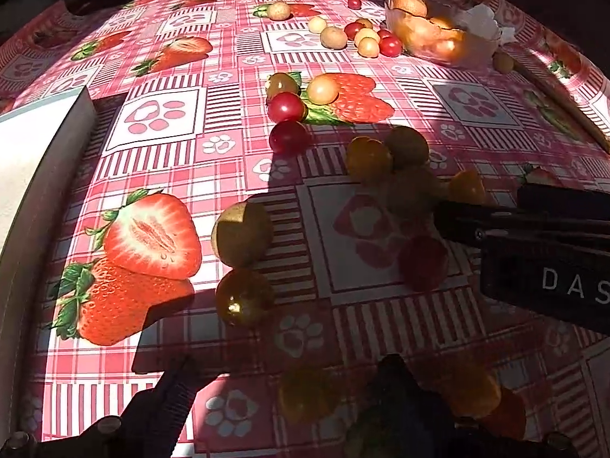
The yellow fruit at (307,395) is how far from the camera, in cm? 10.5 centimeters
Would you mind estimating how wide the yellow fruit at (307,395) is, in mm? 21 millimeters
